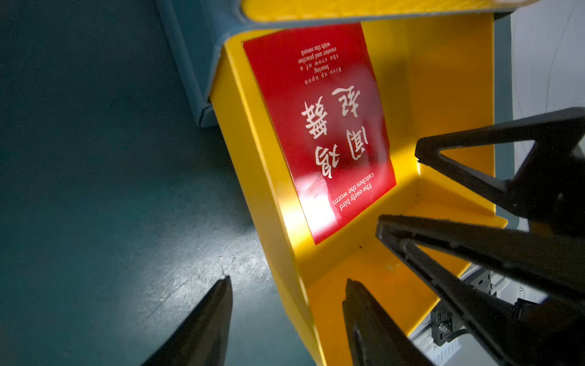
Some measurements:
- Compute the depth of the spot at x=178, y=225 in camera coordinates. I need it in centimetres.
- About 17.7 centimetres.
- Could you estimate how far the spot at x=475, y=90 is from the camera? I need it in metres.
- About 0.155 metres.
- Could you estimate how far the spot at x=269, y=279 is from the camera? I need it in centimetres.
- About 21.6 centimetres.
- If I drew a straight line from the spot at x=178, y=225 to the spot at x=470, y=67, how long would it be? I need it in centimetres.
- About 26.0 centimetres.
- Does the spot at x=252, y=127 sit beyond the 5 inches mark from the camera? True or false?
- False.
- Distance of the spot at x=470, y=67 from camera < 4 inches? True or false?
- False.
